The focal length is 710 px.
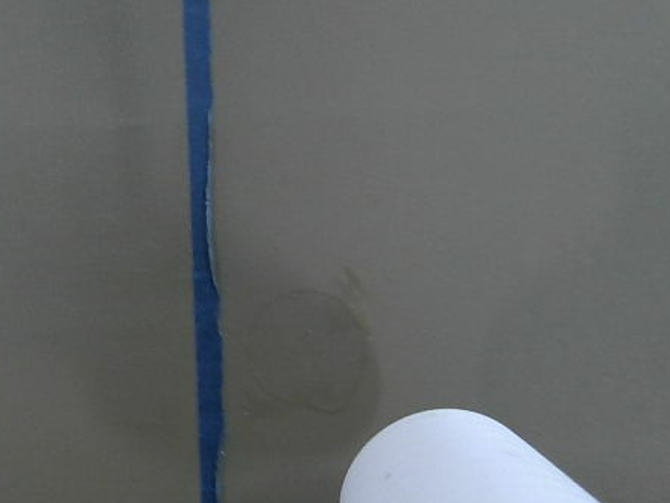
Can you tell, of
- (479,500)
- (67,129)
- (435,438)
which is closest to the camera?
(479,500)

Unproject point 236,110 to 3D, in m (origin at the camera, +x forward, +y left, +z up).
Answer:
(0.259, 0.036, 0.052)

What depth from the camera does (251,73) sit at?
259 millimetres

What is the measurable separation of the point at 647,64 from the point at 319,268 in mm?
142

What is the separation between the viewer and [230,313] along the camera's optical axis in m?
0.261

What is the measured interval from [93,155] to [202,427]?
0.108 m

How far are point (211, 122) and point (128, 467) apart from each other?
0.132 meters

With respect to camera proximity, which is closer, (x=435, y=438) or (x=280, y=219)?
(x=435, y=438)

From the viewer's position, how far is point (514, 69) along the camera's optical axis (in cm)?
26.5

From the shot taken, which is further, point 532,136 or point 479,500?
point 532,136

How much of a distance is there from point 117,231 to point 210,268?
0.120ft

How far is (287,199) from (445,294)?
0.225ft

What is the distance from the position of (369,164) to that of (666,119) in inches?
4.38

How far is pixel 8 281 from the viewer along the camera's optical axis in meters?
0.255

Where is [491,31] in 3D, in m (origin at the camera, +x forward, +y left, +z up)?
(0.264, -0.057, 0.081)

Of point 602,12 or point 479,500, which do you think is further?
point 602,12

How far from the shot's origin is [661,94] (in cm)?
26.9

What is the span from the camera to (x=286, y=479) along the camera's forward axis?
26.4cm

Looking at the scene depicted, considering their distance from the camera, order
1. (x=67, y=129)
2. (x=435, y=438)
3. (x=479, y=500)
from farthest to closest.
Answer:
(x=67, y=129) → (x=435, y=438) → (x=479, y=500)

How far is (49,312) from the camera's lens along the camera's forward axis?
0.257 m

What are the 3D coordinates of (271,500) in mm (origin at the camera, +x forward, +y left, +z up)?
(264, 24, -94)

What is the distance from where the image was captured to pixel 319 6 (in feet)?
0.852

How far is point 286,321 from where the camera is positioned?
0.262 meters
